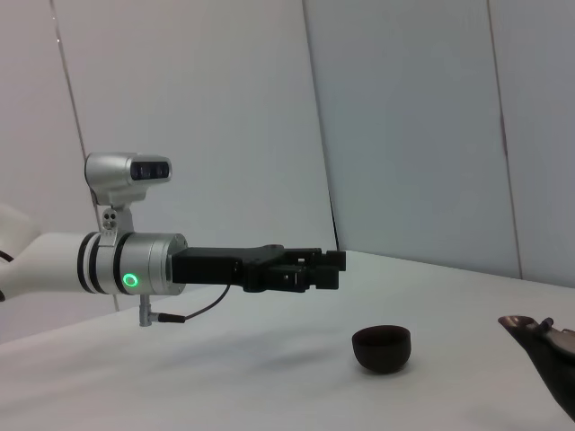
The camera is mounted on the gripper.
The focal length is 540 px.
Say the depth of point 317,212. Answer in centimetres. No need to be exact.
101

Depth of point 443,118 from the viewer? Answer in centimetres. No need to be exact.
74

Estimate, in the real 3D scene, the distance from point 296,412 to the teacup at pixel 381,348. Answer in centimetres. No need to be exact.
9

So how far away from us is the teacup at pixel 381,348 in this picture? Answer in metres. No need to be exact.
0.46

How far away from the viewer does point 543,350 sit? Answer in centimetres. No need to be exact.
29

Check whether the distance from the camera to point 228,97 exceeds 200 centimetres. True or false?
false

